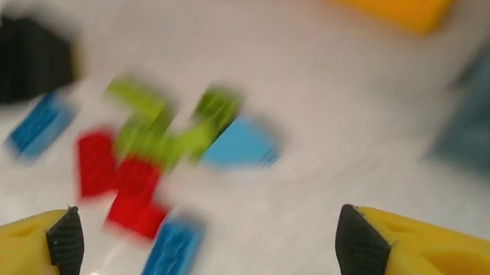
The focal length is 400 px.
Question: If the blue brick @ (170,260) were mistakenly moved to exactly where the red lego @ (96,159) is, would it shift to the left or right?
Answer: left

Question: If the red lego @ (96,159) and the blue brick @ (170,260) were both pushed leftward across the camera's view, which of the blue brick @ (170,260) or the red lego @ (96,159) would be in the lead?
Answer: the red lego

